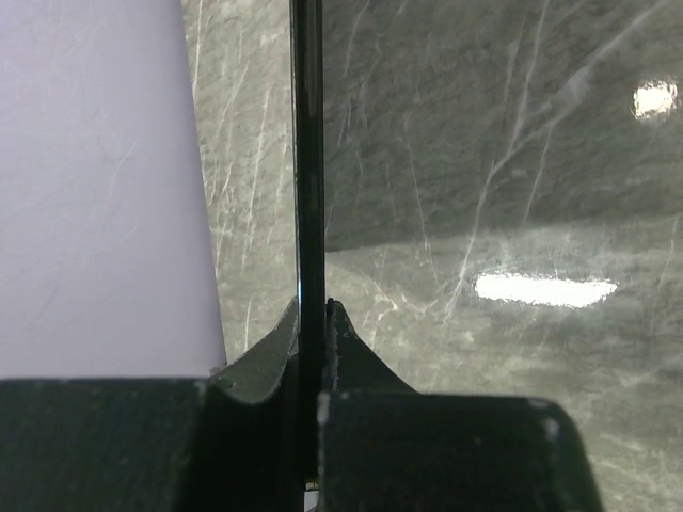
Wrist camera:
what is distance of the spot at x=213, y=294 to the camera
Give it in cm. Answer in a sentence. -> Along the camera's viewing axis, the spot at x=213, y=294 is 53.5 cm out.
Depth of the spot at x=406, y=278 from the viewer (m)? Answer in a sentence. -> The spot at x=406, y=278 is at a depth of 0.326 m.
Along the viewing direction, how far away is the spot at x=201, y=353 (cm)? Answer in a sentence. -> The estimated depth of the spot at x=201, y=353 from the camera is 53.1 cm.
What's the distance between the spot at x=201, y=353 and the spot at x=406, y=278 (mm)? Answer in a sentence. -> distance from the spot at x=201, y=353 to the spot at x=406, y=278 is roughly 324 mm
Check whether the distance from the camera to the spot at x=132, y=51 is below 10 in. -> no
